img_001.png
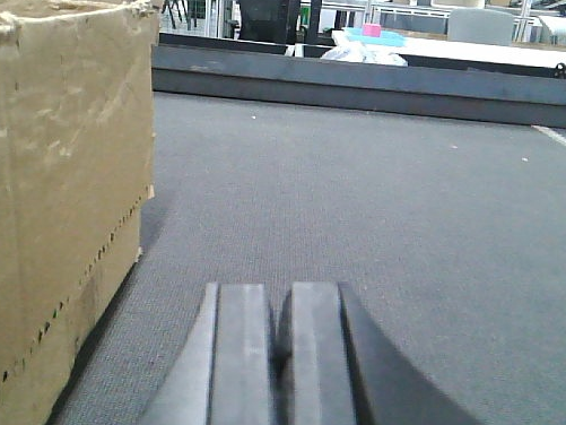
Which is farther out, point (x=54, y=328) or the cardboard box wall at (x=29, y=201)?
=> point (x=54, y=328)
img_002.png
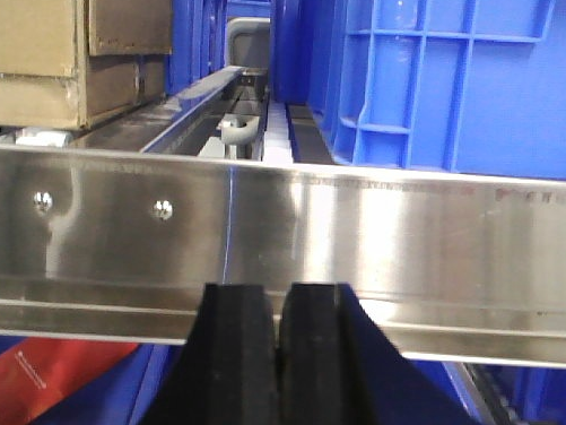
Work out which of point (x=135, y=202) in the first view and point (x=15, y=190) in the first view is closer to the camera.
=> point (x=15, y=190) in the first view
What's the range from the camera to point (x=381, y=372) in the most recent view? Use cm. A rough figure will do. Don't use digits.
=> eight centimetres
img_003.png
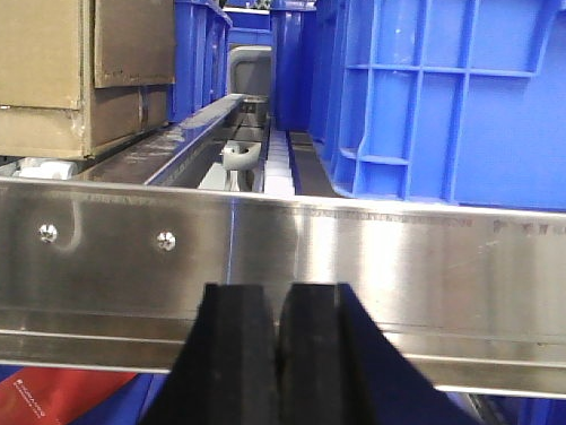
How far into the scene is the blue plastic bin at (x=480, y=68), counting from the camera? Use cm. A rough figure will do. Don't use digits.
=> thirty-one centimetres
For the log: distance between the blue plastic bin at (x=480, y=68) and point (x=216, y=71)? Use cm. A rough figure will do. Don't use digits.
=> sixty centimetres
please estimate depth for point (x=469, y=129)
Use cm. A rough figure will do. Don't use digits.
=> thirty-two centimetres
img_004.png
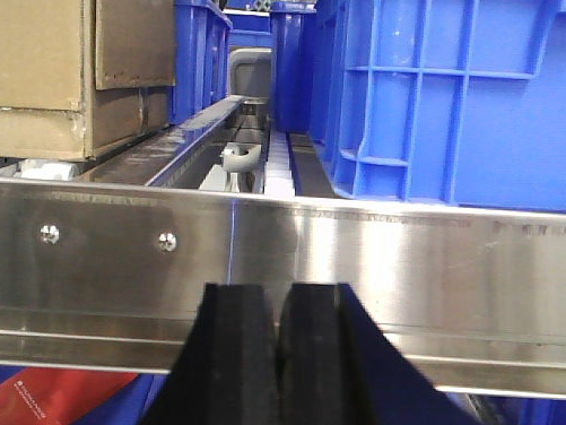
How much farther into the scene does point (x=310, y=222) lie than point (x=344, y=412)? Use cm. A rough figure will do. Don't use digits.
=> nineteen centimetres
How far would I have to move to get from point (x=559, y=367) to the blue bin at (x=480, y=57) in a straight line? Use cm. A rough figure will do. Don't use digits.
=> seventeen centimetres
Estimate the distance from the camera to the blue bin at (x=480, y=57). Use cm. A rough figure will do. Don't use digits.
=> thirty-one centimetres
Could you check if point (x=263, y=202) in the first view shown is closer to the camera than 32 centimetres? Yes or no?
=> no
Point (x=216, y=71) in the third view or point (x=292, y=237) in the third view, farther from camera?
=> point (x=216, y=71) in the third view
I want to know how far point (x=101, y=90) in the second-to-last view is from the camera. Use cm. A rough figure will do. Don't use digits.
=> forty-two centimetres
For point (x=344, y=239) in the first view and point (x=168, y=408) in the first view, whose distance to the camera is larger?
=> point (x=344, y=239) in the first view
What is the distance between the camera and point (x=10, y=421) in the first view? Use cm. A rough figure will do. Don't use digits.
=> twenty-seven centimetres
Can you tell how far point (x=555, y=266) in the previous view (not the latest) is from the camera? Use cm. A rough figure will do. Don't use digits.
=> twenty-seven centimetres
